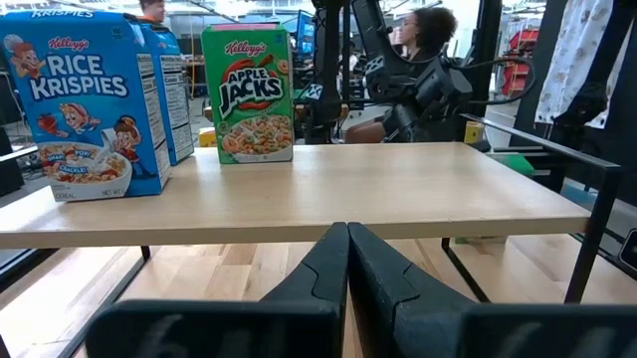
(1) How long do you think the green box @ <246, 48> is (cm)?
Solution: ~12.1 cm
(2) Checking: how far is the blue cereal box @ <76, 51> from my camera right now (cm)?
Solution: ~20.1 cm
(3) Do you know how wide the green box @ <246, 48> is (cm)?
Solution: ~7.2 cm
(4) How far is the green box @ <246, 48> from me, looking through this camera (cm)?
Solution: ~27.3 cm
